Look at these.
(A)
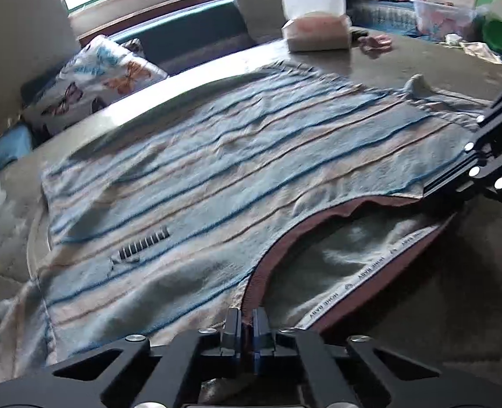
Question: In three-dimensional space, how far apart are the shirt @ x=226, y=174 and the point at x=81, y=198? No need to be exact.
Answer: 171 millimetres

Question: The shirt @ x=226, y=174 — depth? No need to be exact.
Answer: Close to 306 millimetres.

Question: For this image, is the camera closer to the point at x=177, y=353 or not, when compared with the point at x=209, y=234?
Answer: yes

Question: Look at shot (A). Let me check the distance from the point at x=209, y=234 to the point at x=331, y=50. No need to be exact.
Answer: Approximately 489 millimetres.

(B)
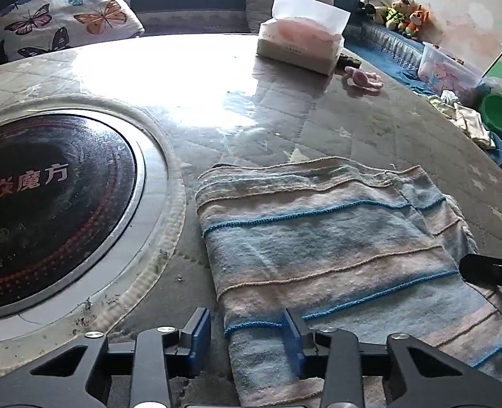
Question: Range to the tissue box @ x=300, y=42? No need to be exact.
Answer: Maybe 457 millimetres.

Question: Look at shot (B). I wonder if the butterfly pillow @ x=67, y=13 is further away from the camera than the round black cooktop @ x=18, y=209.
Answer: yes

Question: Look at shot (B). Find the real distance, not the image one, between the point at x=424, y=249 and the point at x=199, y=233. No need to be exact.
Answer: My estimate is 153 millimetres.

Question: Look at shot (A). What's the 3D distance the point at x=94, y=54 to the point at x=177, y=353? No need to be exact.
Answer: 1775 millimetres

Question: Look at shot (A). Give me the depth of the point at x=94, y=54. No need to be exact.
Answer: The depth is 1447 millimetres.

